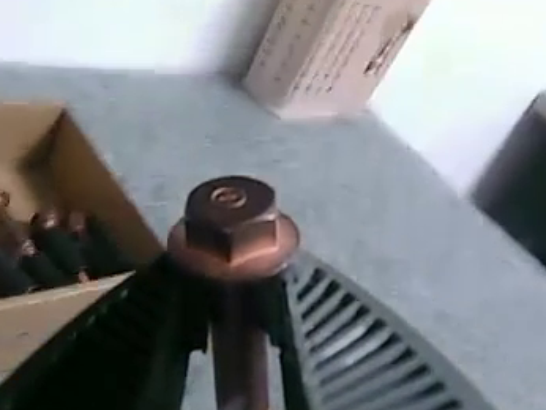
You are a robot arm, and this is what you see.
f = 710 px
Distance of point x=131, y=54 from the lens, in centimeters?
=> roughly 62.3 centimeters
What's the z-distance of point x=232, y=199 from the camera, in centimeters?
=> roughly 12.4 centimeters
Give me the range from the camera to point x=404, y=52. Answer in centimeters.
=> roughly 85.3 centimeters
Measure how far point x=385, y=366 and point x=229, y=339 are from each other. Answer in centimeters.
=> roughly 3.5 centimeters
When you look at this photo, can you tell me which of the two, point x=229, y=339 or point x=518, y=89, is positioned farther away from the camera that took it?
=> point x=518, y=89
